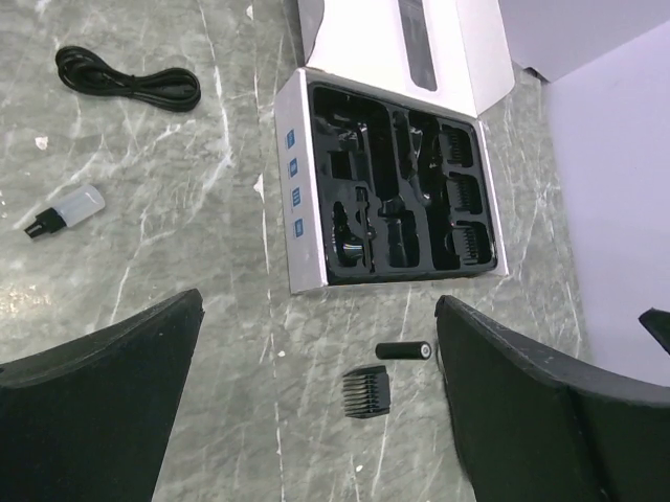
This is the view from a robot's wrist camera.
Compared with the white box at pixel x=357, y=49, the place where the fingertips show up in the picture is lower.
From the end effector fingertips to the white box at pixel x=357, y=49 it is 36 centimetres.
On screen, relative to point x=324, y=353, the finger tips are higher.
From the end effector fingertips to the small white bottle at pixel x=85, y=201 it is 24 centimetres.
